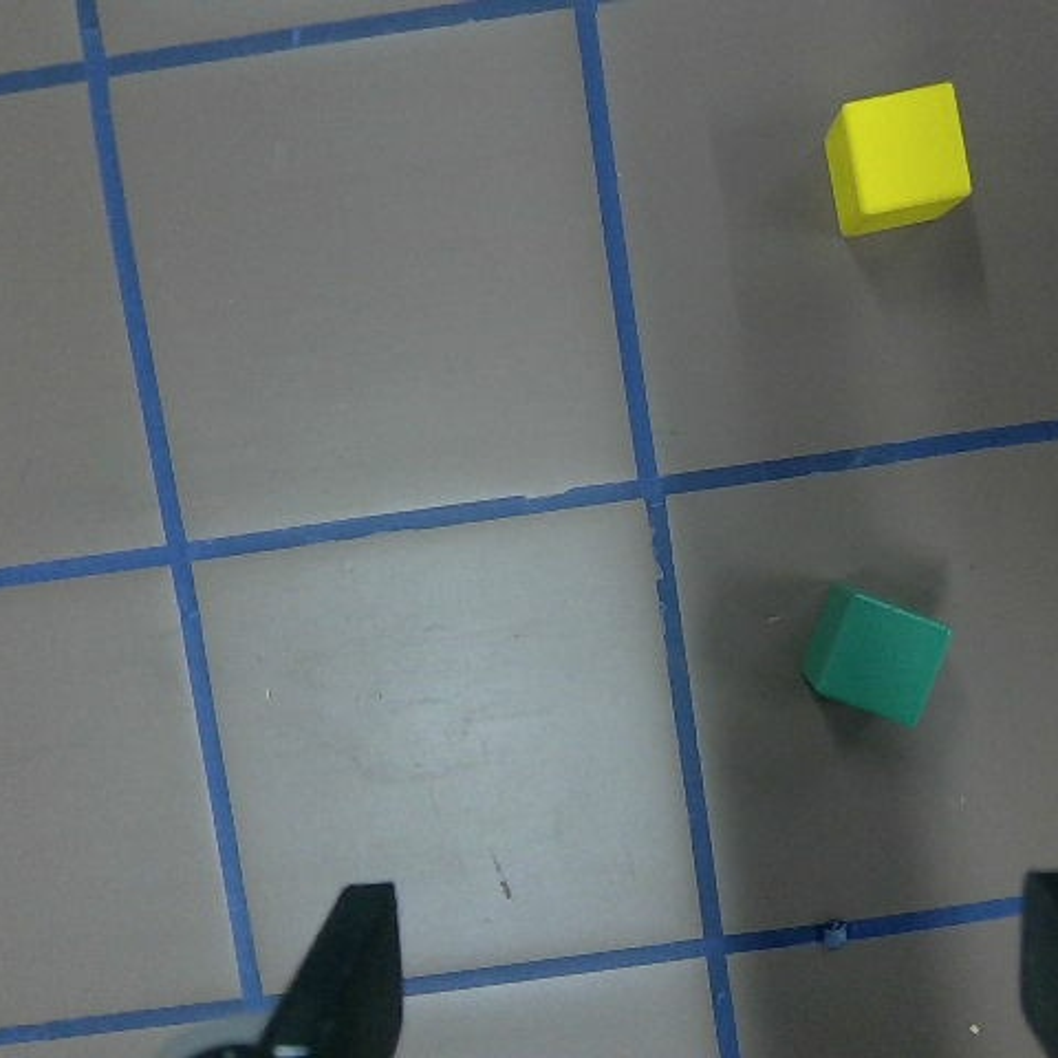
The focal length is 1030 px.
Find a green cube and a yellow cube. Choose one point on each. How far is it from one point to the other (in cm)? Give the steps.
Green cube: at (876, 655), depth: about 46.4 cm
Yellow cube: at (895, 157), depth: about 44.6 cm
Difference across the image: about 21.8 cm
Depth difference = 46.4 - 44.6 = 1.8 cm
Distance = sqrt(difference across the image^2 + depth difference^2) = sqrt(21.8^2 + 1.8^2) = 21.9 cm
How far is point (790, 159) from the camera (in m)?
0.489
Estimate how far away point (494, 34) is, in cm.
48.2
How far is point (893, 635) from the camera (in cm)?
46.3
